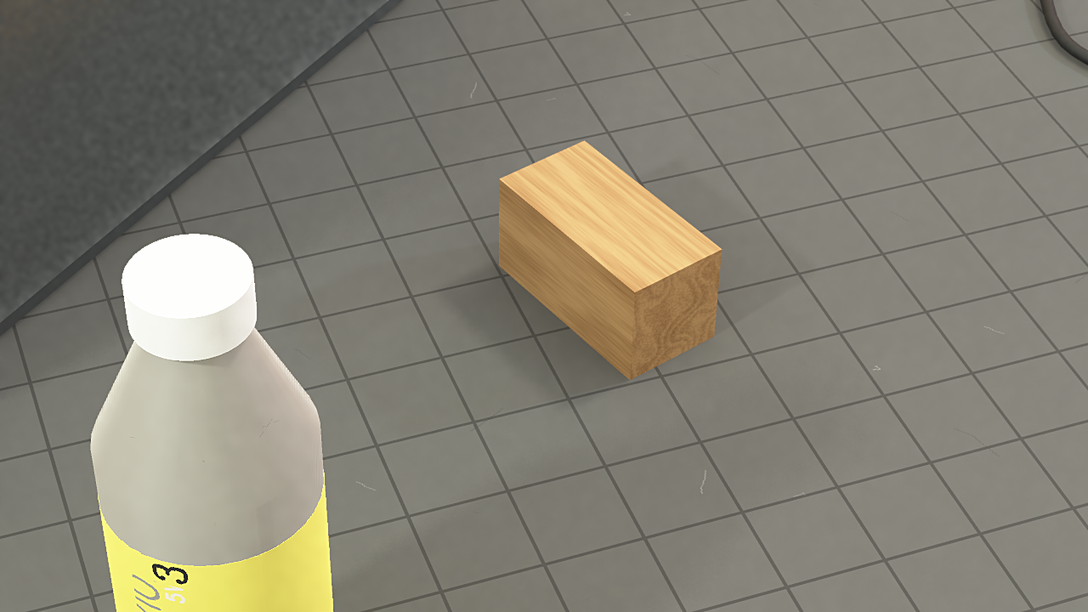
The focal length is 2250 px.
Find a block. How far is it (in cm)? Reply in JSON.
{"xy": [609, 258], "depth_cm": 72.8}
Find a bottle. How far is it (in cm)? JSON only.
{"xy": [208, 447], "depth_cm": 52.6}
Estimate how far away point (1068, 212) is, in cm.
81.2
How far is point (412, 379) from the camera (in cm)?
74.0
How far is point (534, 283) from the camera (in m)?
0.77
